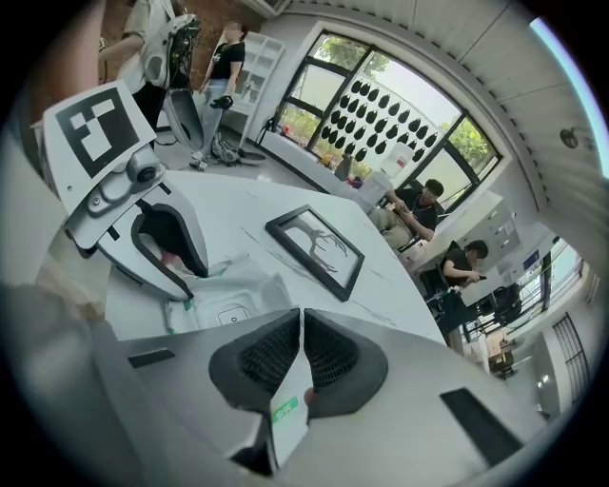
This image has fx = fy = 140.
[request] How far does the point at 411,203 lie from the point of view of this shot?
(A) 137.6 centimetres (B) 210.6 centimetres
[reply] (A)
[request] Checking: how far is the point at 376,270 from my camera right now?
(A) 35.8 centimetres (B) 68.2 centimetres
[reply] (A)
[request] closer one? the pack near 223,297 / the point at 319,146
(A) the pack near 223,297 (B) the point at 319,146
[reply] (A)
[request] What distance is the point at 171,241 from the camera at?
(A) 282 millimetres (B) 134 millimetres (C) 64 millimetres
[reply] (B)
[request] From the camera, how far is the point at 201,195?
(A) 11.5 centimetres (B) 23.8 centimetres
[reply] (B)
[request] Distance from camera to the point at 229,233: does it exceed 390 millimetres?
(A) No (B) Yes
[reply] (A)
